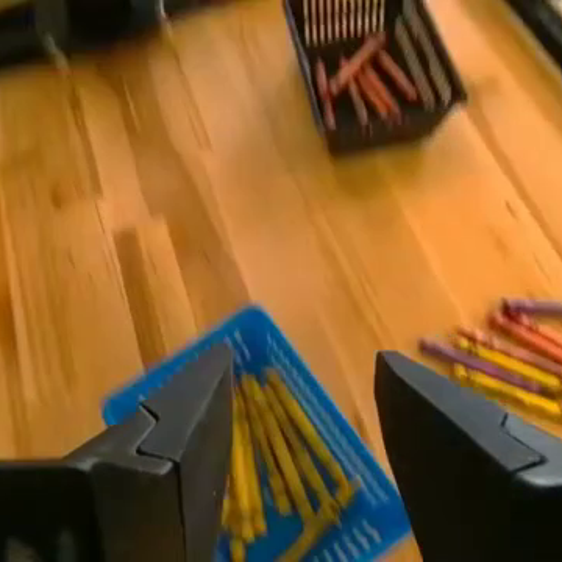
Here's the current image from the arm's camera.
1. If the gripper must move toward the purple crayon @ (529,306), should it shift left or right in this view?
right
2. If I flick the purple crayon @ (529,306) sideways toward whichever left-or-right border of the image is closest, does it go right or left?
right
